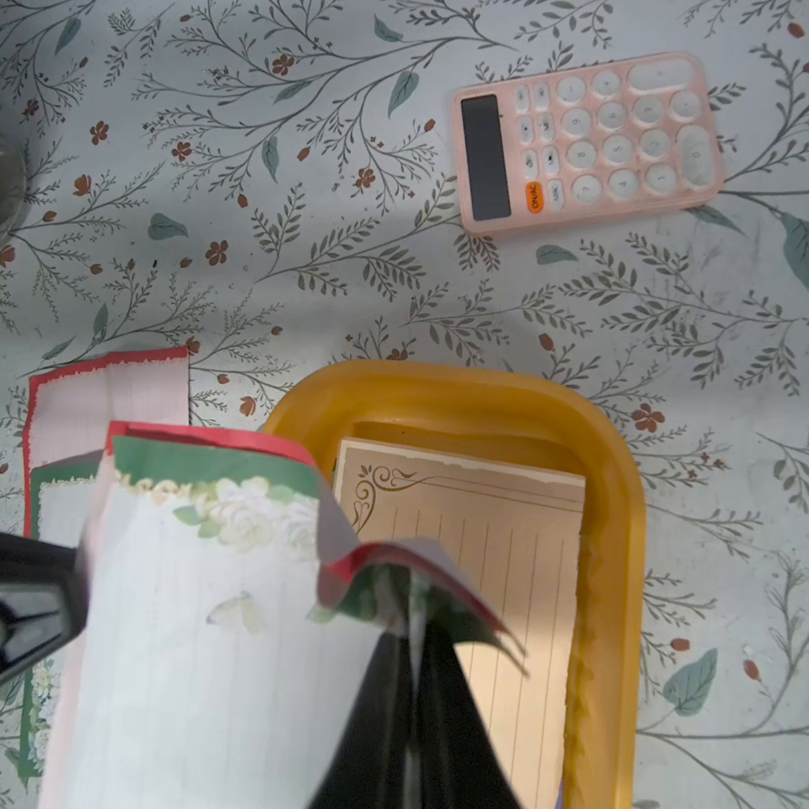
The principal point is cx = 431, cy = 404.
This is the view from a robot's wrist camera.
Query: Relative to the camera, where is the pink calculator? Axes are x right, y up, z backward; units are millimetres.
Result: 99, 135, -257
